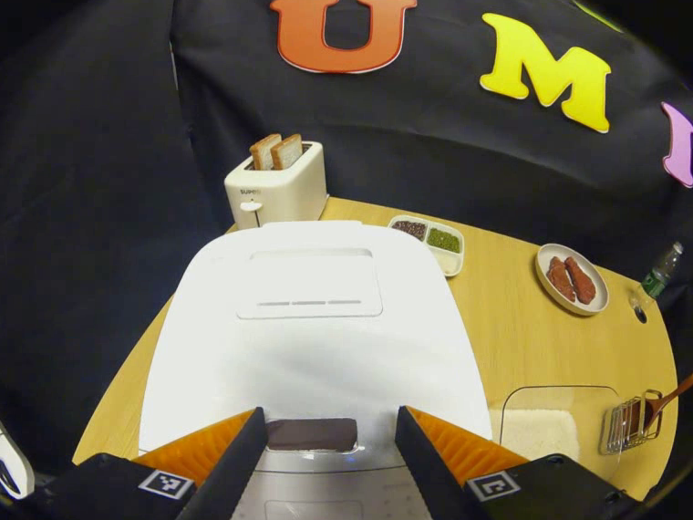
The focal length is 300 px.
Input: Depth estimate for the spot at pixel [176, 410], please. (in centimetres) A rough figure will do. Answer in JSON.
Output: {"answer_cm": 13}
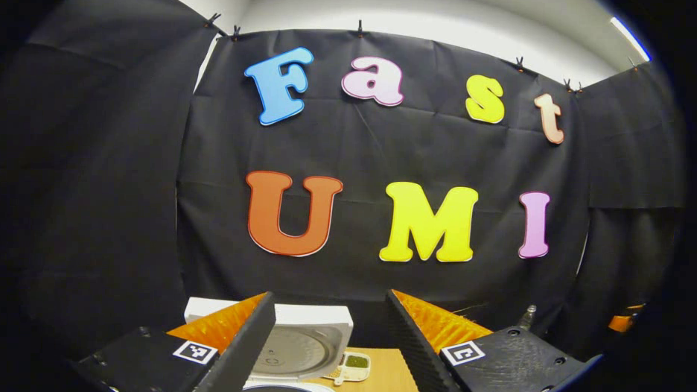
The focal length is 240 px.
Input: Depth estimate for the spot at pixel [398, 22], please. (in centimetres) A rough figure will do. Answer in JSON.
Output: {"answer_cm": 91}
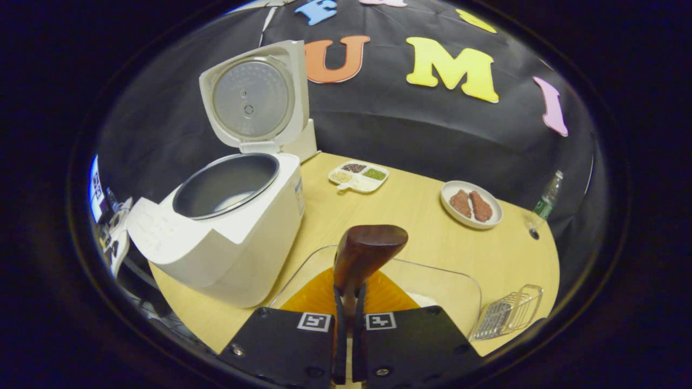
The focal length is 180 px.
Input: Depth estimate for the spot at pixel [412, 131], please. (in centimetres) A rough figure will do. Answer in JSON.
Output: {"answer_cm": 57}
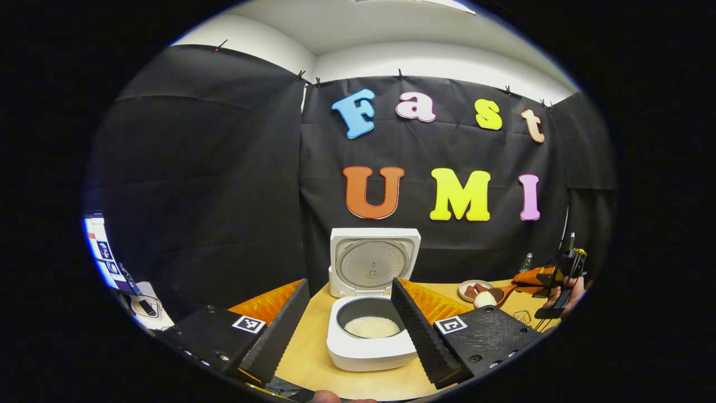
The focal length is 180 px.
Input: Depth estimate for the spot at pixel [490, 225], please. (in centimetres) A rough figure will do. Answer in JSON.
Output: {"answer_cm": 75}
